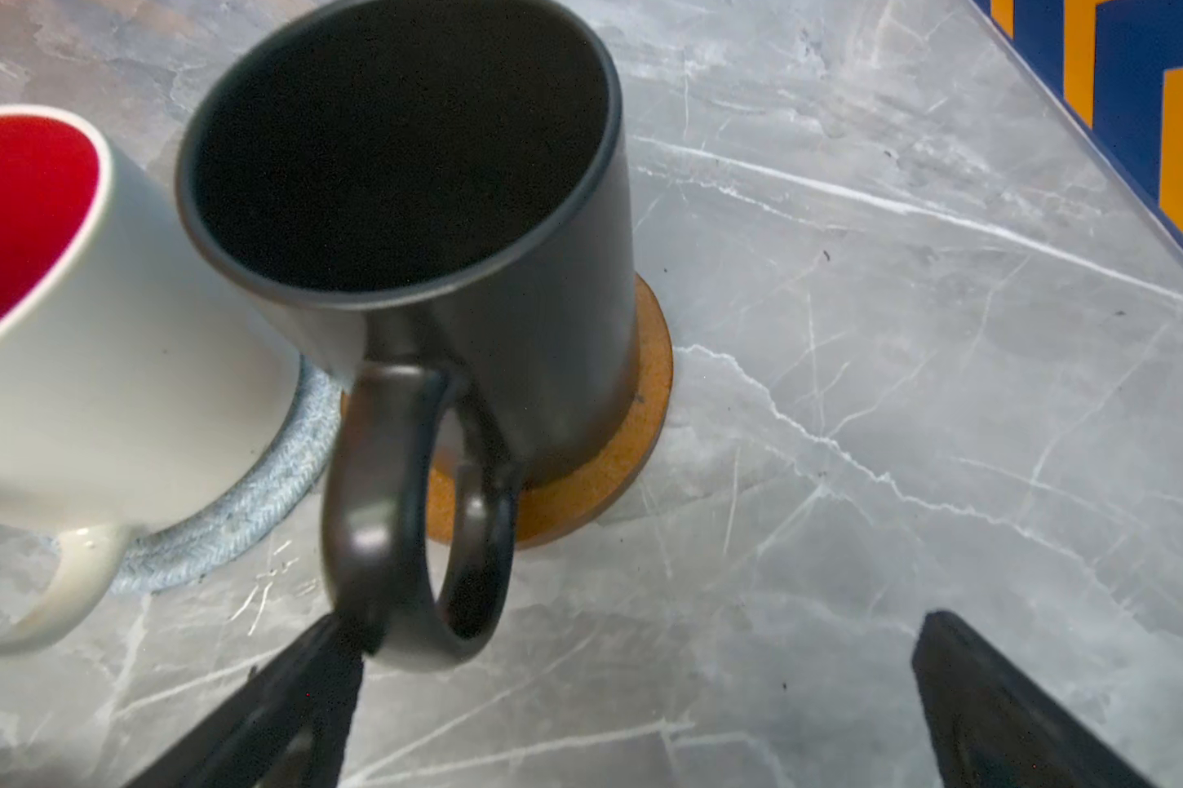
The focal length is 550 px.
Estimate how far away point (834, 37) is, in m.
0.29
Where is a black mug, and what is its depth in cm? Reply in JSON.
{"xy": [405, 193], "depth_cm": 15.6}
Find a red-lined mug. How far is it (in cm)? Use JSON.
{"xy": [90, 380], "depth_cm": 12.1}
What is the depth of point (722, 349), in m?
0.20
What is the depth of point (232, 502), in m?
0.17
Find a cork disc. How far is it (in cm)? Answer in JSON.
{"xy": [558, 506], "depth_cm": 16.3}
